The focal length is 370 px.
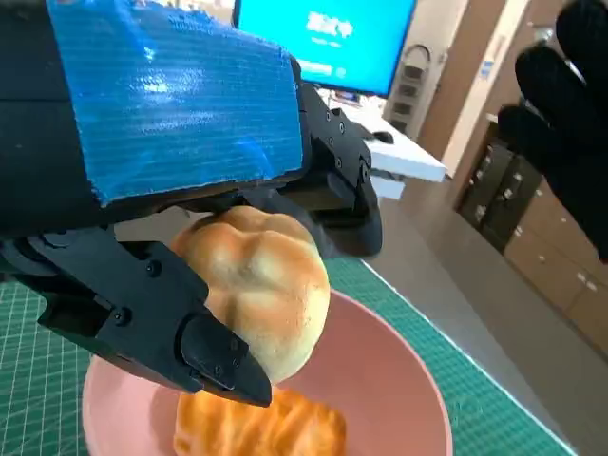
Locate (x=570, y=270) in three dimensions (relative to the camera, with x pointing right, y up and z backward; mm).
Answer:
(1548, -230, -2134)

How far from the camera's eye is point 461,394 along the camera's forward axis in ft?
1.169

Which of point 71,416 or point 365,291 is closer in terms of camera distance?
point 71,416

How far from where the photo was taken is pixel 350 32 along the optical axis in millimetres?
1187

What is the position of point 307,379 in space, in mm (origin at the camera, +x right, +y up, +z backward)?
(4, -117, -292)

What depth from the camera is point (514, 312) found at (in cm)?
210.6

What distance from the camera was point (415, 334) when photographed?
42.6 cm

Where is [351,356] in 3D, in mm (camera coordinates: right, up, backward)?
(38, -98, -289)

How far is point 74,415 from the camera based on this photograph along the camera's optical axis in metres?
0.250

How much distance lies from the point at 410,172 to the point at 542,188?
1.804 meters

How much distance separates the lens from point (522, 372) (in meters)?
1.661

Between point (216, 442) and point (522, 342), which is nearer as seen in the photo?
point (216, 442)

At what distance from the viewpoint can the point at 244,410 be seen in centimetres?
21.2

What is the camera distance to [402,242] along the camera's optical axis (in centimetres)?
261.4

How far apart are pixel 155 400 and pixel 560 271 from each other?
2560mm

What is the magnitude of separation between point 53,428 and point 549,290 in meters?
2.617

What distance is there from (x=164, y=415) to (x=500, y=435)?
0.283m

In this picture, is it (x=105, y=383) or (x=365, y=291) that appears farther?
(x=365, y=291)

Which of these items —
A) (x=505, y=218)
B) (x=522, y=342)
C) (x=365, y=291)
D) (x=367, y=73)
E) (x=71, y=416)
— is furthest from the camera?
(x=505, y=218)

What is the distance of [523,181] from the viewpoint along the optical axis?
2606mm

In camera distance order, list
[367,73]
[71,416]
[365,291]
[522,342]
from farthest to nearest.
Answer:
[522,342] > [367,73] > [365,291] > [71,416]

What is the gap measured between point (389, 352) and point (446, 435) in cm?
7.5

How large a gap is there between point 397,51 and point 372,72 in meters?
0.115
